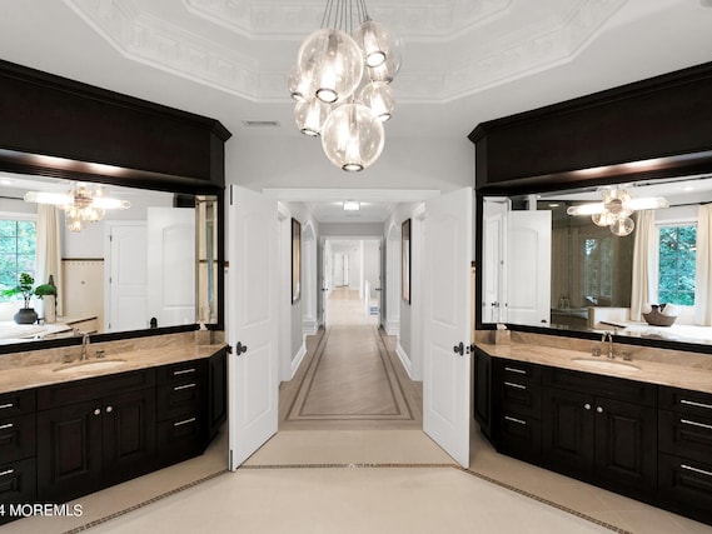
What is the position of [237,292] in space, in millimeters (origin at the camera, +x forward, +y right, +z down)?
(2863, -922, 195)

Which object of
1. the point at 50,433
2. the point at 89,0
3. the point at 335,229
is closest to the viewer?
the point at 89,0

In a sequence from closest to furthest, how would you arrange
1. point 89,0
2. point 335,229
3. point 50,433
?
point 89,0
point 50,433
point 335,229

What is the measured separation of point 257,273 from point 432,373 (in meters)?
1.83

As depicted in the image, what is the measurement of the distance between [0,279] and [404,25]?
11.0 feet

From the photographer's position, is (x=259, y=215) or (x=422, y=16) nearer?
(x=422, y=16)

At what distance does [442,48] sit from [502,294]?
2.15 meters

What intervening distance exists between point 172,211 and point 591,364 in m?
3.78

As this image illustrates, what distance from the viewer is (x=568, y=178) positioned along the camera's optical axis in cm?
309

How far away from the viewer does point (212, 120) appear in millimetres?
3131

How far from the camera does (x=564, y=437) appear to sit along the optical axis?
271 centimetres

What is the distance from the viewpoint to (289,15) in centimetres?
235

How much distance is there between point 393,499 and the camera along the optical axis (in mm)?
2512

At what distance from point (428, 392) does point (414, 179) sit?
2026mm

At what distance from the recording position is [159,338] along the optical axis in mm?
3327

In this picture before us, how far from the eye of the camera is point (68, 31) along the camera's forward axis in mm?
2050

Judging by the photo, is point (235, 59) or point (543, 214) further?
point (543, 214)

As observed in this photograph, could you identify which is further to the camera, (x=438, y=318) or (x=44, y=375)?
(x=438, y=318)

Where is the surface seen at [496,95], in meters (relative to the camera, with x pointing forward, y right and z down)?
(2.75, 1.06, -1.29)

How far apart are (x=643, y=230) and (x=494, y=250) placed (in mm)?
1137

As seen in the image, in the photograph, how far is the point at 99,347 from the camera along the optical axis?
3.06 m

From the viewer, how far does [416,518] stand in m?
2.32

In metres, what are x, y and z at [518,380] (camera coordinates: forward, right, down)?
(2.92, 1.30, 0.91)
